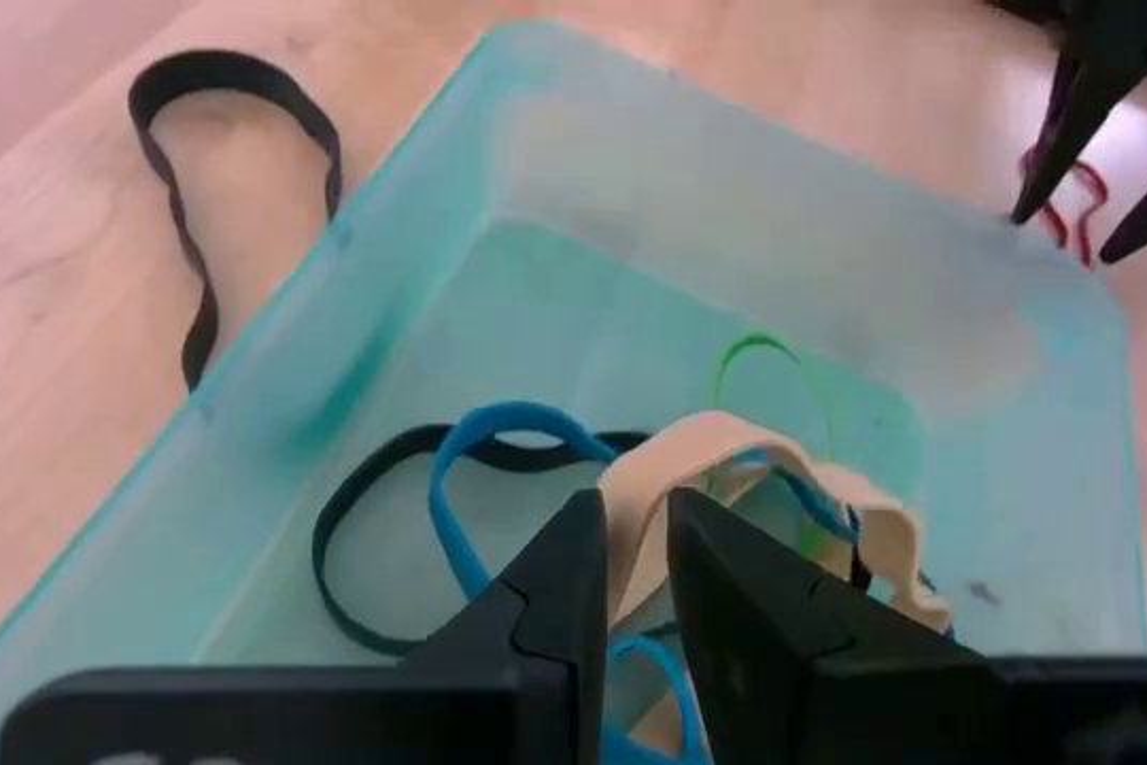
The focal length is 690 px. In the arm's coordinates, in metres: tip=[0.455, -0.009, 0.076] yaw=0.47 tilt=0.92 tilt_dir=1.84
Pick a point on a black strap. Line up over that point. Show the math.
Black strap: at (187, 73)
Where the gripper would land: (532, 622)
Offset right in the picture ~ -0.125 m
Offset up in the picture ~ 0.173 m
Picture right, in the arm's axes = (cos(yaw), sin(yaw)) = (cos(0.47), sin(0.47)) = (0.892, 0.453)
Picture up, in the arm's axes = (-sin(yaw), cos(yaw)) = (-0.453, 0.892)
Move = offset right * picture right + offset up * picture up = -0.125 * (0.892, 0.453) + 0.173 * (-0.453, 0.892) = (-0.190, 0.098) m
New position = tip + move = (0.455, -0.009) + (-0.190, 0.098) = (0.265, 0.089) m
Length of the move = sqrt((-0.190)**2 + 0.098**2) = 0.214 m
Lined up to begin with (within 0.02 m)? 0.214 >= 0.02, so no
